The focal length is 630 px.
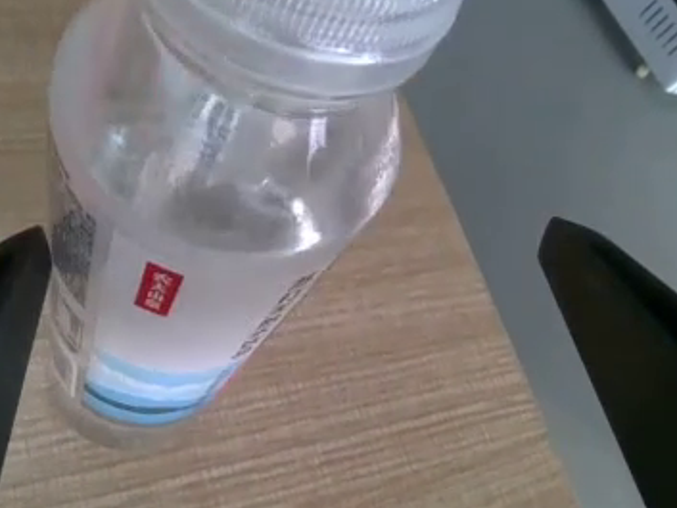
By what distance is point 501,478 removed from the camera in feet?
0.929

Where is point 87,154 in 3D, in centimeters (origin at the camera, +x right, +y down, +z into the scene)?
(-4.1, -1.6, 9.6)

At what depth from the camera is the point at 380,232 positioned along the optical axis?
32.2 centimetres

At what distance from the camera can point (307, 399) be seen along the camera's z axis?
264mm

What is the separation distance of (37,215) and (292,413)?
0.449 feet

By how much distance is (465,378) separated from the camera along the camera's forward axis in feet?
0.987

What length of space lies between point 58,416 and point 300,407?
0.098 metres

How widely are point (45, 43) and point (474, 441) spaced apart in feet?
0.908

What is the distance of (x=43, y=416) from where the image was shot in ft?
0.711

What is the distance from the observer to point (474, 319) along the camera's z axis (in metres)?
0.319

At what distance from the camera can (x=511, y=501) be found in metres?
0.279

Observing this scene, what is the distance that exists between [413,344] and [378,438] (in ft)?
0.164

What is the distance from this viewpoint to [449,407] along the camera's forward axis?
0.951 feet

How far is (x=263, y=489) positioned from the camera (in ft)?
0.783

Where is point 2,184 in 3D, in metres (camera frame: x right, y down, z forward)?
(-0.145, -0.030, 0.251)

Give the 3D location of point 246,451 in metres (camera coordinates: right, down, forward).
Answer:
(-0.037, 0.078, 0.243)
